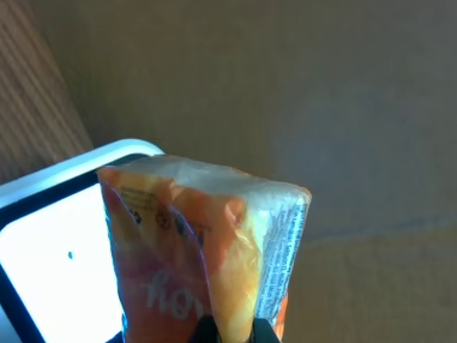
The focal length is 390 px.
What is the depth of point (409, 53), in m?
0.176
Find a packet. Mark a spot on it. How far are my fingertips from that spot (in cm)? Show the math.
Where the fingertips would meet: at (244, 338), depth ~ 9.5 cm
Packet: at (206, 221), depth ~ 8.0 cm
Forward = object depth - fingertip depth = 8.0 - 9.5 = -1.5 cm
Right of the fingertips ~ -0.8 cm
Down from the fingertips ~ -2.9 cm
Distance = sqrt(forward**2 + right**2 + down**2) = sqrt((-1.5)**2 + (-0.8)**2 + (-2.9)**2) = 3.4 cm
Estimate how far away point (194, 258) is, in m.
0.086
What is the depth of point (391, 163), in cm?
19.4
